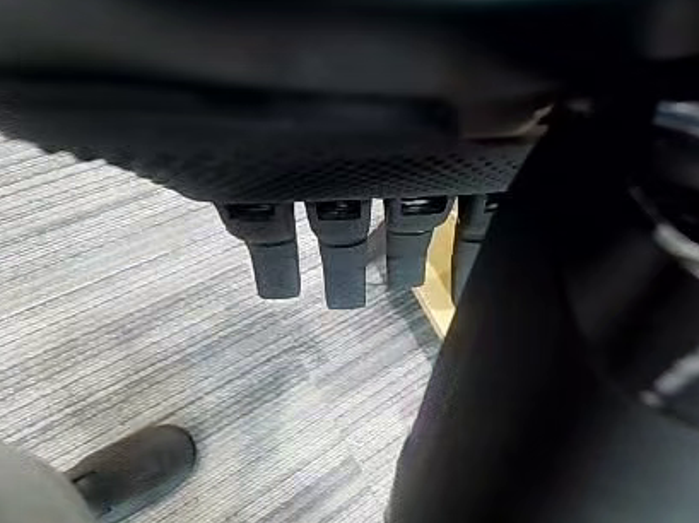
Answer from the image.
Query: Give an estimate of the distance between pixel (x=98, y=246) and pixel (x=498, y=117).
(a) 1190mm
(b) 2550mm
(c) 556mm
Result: (c) 556mm
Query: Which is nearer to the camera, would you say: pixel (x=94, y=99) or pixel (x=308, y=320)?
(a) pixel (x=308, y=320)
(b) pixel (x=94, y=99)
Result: (b) pixel (x=94, y=99)
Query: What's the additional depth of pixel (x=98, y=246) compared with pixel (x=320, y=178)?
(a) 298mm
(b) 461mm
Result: (b) 461mm
